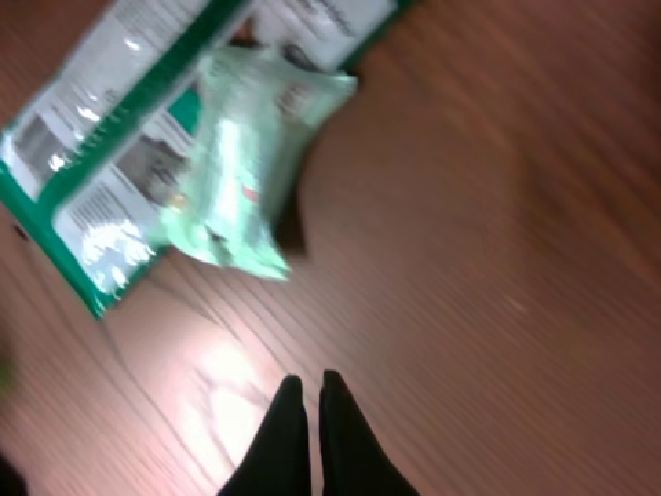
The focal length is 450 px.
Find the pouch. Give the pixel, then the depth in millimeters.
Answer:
(244, 166), 233 millimeters

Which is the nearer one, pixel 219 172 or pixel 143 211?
pixel 219 172

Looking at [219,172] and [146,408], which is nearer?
[219,172]

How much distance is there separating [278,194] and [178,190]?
0.063 m

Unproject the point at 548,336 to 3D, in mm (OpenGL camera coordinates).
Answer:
(120, -49, -253)

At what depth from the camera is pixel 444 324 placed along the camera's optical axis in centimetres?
26.1

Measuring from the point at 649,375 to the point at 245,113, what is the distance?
25.7 centimetres

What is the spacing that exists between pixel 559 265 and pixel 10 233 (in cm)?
35.2

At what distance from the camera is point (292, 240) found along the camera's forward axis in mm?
270

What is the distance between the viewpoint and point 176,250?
11.02 inches

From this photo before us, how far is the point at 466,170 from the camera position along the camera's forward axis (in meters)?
0.254

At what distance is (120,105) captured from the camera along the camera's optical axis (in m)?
0.264

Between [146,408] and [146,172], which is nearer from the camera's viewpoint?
[146,172]

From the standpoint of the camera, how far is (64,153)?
272 millimetres

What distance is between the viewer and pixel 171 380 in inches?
11.26

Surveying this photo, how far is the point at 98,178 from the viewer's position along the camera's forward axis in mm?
269

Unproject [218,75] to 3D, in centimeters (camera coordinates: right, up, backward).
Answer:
(-6.1, 9.3, -23.6)

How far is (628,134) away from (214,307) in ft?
0.826
